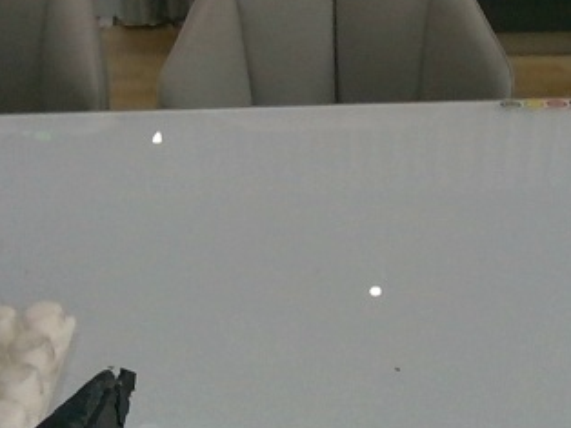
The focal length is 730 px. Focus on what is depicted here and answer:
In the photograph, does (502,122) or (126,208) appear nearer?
(126,208)

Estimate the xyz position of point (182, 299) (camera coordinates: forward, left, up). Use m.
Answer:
(0.562, 0.078, -0.066)

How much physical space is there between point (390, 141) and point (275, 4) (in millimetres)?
313

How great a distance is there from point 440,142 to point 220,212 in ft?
0.889

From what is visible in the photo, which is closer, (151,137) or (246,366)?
(246,366)

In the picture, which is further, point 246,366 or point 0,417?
point 246,366

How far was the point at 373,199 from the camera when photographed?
69.1cm

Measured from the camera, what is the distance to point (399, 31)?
992 mm

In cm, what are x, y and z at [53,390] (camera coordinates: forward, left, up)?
(47.5, 14.9, -11.4)

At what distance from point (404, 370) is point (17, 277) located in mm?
325

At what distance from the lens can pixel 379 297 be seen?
1.806 feet

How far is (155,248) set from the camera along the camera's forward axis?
0.630 meters

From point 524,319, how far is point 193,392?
240mm

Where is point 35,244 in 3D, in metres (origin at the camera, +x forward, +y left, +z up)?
(0.647, 0.218, -0.027)

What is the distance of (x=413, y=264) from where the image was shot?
0.588m

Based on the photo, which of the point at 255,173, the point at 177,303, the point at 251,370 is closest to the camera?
the point at 251,370

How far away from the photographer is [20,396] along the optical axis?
0.437 metres

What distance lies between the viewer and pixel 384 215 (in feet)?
2.169

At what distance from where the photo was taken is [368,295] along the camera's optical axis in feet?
1.817

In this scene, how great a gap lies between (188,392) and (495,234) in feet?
0.997

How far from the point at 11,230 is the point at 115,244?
4.21 inches

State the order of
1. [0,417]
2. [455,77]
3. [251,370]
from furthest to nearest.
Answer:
[455,77] → [251,370] → [0,417]

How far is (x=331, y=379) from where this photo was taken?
0.474 m
